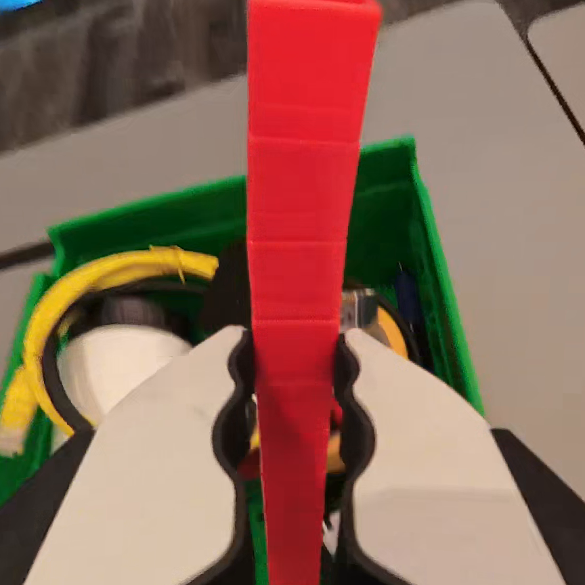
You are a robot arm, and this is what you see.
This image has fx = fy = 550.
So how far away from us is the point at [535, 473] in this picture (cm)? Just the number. 8.1
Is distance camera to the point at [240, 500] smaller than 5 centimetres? no
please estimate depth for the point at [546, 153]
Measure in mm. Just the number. 394
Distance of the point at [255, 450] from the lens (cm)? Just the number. 24.3
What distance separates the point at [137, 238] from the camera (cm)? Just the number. 33.3
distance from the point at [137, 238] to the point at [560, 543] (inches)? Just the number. 11.8
